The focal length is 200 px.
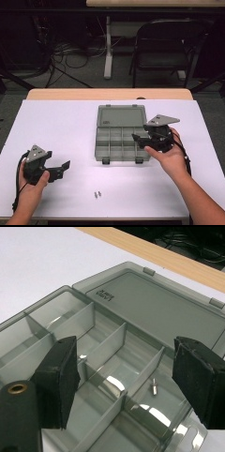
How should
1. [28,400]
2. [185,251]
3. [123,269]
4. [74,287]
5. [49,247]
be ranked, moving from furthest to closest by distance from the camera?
[185,251] > [49,247] > [123,269] > [74,287] > [28,400]

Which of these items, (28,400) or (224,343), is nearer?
(28,400)

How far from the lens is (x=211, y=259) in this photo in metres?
1.626

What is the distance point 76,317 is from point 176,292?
16.8 centimetres

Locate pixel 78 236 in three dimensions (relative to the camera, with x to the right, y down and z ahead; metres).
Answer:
(-0.072, -0.217, 0.427)

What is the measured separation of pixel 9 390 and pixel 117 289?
263 millimetres

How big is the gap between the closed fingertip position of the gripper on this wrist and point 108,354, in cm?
11.8

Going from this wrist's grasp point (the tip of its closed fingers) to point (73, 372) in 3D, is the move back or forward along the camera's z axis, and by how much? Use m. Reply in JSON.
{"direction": "back", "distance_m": 0.025}

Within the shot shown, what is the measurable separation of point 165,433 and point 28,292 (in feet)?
0.887

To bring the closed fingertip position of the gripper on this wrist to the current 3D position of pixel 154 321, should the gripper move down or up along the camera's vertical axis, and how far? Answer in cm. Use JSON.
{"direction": "up", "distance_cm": 3.1}

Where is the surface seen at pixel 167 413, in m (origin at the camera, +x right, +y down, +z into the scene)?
(0.054, 0.073, 0.202)

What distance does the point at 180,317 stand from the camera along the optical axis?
28.2cm

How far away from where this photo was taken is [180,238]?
181.7 centimetres

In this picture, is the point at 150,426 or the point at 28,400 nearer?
the point at 28,400

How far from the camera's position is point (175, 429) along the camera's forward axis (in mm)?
158

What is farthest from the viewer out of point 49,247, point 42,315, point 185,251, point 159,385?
point 185,251

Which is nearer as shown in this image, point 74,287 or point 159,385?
point 159,385

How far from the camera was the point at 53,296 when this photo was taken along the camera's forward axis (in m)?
0.247

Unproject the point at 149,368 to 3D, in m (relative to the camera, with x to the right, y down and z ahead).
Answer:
(0.035, 0.027, 0.197)

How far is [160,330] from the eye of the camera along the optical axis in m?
0.265

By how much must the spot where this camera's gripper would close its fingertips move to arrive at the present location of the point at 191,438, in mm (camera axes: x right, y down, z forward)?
(61, 78, 62)

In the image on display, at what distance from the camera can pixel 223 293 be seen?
32.1cm

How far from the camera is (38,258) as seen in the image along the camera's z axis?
1.215ft

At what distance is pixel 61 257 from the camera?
375 millimetres

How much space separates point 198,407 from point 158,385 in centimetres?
14.3

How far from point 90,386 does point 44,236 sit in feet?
1.175

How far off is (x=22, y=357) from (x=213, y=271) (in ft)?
1.270
